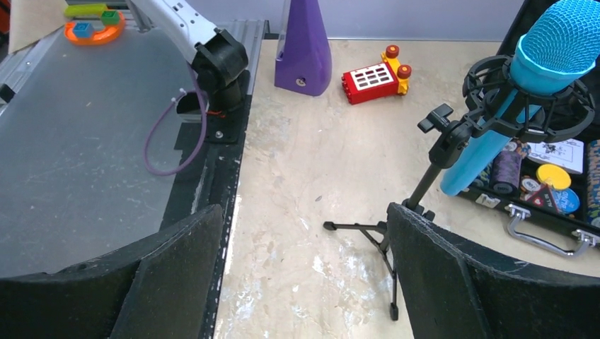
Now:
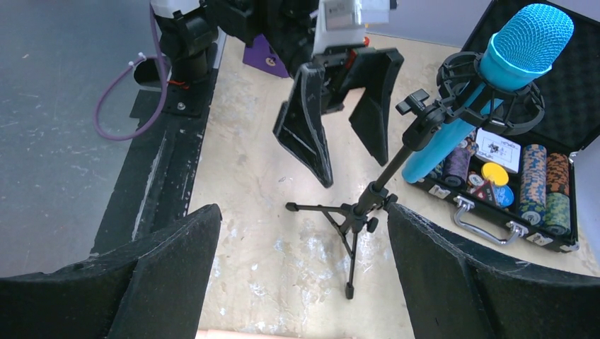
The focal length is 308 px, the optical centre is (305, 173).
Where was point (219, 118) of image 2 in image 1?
[255, 142]
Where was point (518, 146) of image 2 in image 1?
[581, 143]
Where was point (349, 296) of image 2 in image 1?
[394, 318]
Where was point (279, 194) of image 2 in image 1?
[316, 214]
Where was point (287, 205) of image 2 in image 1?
[325, 224]
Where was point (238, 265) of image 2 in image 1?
[279, 287]
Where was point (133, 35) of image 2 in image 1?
[174, 73]
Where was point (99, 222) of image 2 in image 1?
hidden
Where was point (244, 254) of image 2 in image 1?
[284, 276]
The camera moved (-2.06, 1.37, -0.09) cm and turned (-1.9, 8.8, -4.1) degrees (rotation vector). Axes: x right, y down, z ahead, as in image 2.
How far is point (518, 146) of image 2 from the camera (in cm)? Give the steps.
In image 1: (581, 143)
Lens distortion: small
With the camera's turn undone = (581, 143) rotated by (1.9, -8.8, 4.1) degrees = (508, 153)
Shift in x = 508 - 518 = -10 px
Pixels from centre = 508 - 305 = 203 px
Depth = (focal length × move right - pixels from centre × move ahead) / shift = (308 × (-2.06) - 203 × (-0.09)) / (-10) = (-634.48 - (-18.27)) / (-10) = -616.21 / (-10) = 61.6 cm
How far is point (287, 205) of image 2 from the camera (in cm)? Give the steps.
In image 1: (325, 224)
Lens distortion: small
With the camera's turn undone = (325, 224) rotated by (1.9, -8.8, 4.1) degrees = (274, 213)
Shift in x = 274 - 287 = -13 px
Pixels from centre = 274 - 305 = -31 px
Depth = (focal length × move right - pixels from centre × move ahead) / shift = (308 × (-2.06) - (-31) × (-0.09)) / (-13) = (-634.48 - 2.79) / (-13) = -637.27 / (-13) = 49.0 cm
